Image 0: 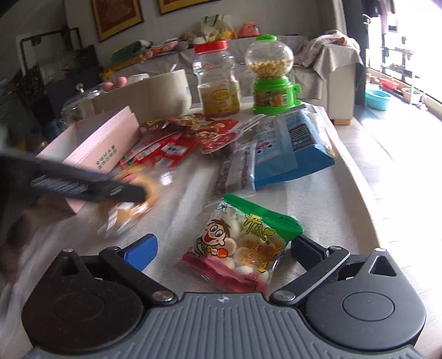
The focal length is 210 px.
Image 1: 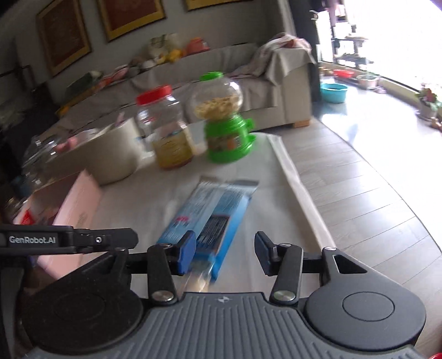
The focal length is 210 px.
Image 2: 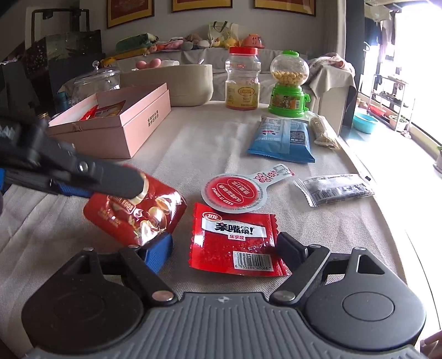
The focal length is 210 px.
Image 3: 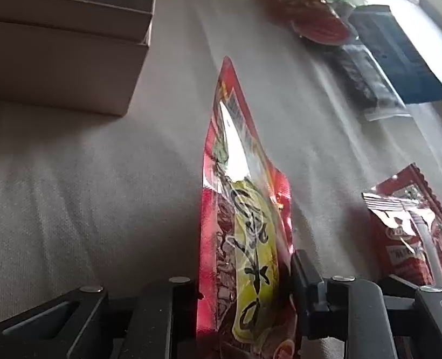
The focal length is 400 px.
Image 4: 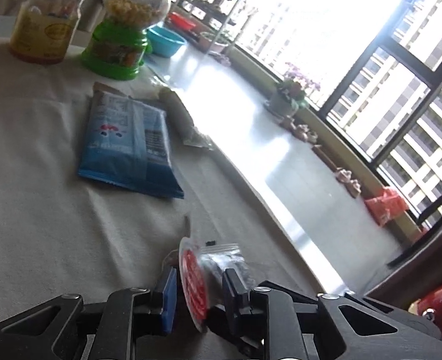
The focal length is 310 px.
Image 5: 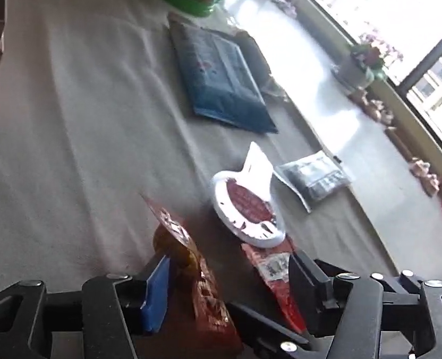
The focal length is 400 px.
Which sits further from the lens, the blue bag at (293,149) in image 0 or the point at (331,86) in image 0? the point at (331,86) in image 0
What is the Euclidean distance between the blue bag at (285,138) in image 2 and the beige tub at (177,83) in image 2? 28.7 cm
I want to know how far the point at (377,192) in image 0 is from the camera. 80.7 cm
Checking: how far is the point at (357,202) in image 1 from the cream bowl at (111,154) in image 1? 98.5 cm
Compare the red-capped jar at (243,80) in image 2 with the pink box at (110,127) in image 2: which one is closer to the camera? the pink box
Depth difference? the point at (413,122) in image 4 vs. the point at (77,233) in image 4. 197.8 cm
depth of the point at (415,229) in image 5 177.7 cm
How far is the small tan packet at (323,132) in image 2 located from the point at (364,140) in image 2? 187.8 cm
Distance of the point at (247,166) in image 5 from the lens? 30.1 cm
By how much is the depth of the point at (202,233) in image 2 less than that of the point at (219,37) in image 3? 14.7 cm
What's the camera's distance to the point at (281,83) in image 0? 31.6 cm
